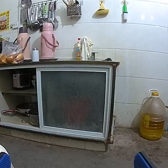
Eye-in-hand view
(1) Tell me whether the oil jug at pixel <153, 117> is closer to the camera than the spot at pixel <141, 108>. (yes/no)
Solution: Yes
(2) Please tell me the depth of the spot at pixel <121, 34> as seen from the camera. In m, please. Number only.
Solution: 1.55
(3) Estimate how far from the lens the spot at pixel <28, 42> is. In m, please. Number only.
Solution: 1.57
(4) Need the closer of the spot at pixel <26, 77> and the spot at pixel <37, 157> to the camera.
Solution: spot at pixel <37, 157>
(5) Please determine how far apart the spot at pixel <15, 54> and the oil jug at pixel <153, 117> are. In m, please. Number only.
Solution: 1.43
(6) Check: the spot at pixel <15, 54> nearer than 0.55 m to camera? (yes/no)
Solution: No
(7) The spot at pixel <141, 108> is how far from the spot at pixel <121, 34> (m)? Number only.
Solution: 0.82
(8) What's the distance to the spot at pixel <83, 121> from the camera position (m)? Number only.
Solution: 1.21
